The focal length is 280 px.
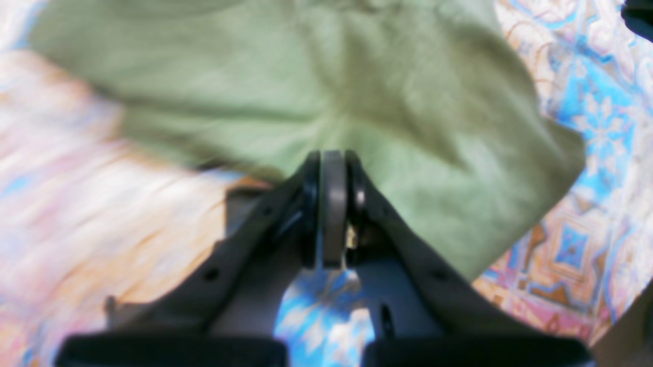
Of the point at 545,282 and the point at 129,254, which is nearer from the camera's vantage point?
the point at 129,254

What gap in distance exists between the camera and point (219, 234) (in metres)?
0.155

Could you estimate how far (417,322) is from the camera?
61mm

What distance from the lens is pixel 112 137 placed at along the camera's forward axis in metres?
0.141

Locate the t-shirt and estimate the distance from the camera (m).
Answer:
(316,86), 0.163 m

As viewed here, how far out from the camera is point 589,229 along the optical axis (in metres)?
0.213

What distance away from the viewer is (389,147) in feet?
0.580

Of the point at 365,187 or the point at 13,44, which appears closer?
the point at 365,187

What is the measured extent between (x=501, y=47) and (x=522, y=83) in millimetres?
30

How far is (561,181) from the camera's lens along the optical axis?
8.11 inches

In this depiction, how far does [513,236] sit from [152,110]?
244 mm

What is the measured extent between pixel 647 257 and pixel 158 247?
1.214ft

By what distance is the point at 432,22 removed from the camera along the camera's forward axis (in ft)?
0.583

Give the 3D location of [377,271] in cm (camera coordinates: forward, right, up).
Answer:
(8.3, 1.4, -2.6)

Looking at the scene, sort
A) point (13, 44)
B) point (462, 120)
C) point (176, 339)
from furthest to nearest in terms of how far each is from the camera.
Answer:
point (462, 120) > point (13, 44) > point (176, 339)

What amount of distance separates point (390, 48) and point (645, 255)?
10.85 inches

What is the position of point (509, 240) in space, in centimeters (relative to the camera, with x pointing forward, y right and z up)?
(19.9, 12.9, -3.9)

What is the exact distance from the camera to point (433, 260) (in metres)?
0.068
